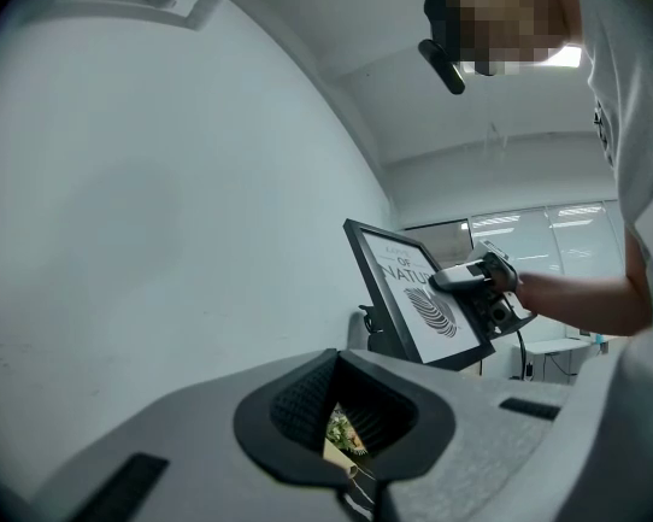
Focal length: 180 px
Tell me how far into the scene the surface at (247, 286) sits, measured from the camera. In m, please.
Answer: ~0.525 m
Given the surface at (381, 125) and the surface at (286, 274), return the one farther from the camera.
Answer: the surface at (381, 125)
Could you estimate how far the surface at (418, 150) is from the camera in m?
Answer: ~2.356 m
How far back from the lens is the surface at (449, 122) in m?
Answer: ~1.796 m
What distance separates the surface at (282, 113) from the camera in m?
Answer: ~0.713 m
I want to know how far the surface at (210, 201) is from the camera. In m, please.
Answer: ~0.448 m
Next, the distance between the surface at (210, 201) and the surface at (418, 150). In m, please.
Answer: ~3.003 m
